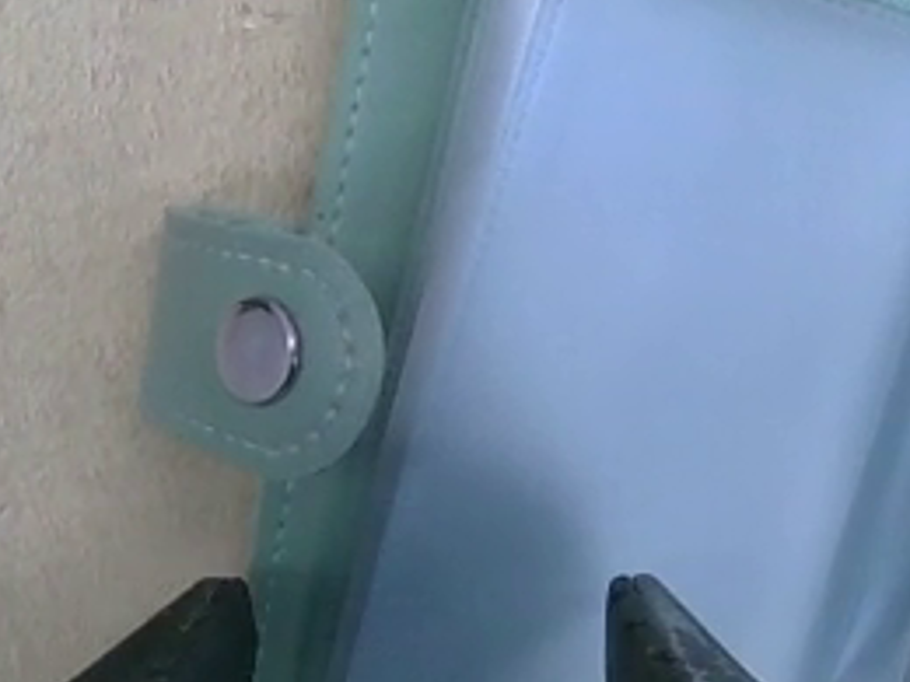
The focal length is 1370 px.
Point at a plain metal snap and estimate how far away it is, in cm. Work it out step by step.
Position in the image: (264, 351)
Edges: (259, 299), (259, 403)
Span in the image = 403 − 299 = 104 px
Actual span ≈ 1.0 cm
Depth = focal length × actual span ÷ span in the image = 1370 × 1.0 ÷ 104 = 13.2 cm
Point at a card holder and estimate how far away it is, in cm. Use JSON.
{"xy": [869, 407], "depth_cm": 16.4}
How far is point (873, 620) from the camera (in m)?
0.17
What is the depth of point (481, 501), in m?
0.16
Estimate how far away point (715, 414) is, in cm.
16.0
